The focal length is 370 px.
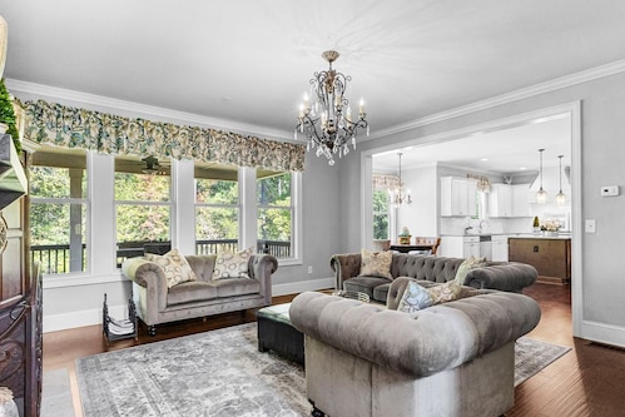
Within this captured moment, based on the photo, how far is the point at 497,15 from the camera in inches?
105

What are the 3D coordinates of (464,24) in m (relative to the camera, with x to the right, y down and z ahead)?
(1.14, -1.38, 2.79)

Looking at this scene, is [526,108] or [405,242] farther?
[405,242]

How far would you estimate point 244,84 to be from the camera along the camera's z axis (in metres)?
4.08

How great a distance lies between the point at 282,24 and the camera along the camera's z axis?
285 centimetres

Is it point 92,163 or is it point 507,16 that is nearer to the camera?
point 507,16

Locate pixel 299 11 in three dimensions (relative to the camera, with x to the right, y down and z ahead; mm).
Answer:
(-84, -1383, 2680)

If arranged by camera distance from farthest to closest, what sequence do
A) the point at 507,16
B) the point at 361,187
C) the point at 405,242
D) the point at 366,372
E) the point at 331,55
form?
1. the point at 405,242
2. the point at 361,187
3. the point at 331,55
4. the point at 507,16
5. the point at 366,372

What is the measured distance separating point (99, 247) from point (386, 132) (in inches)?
169

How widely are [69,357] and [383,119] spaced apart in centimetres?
458

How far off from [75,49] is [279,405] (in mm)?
3330

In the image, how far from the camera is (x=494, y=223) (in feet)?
32.2

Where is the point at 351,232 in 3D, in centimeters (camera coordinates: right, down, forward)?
(69, 42, 646)

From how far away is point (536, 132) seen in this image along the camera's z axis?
589 centimetres

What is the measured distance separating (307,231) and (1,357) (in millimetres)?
4792

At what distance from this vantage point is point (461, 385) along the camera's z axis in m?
1.64

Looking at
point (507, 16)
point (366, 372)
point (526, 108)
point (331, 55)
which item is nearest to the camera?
point (366, 372)

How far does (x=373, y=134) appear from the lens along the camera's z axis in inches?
241

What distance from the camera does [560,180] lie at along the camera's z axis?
822 cm

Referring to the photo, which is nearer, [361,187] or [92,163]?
[92,163]

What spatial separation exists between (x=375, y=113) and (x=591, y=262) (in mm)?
3075

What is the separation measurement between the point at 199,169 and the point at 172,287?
6.28 feet

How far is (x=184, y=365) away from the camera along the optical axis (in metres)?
3.08
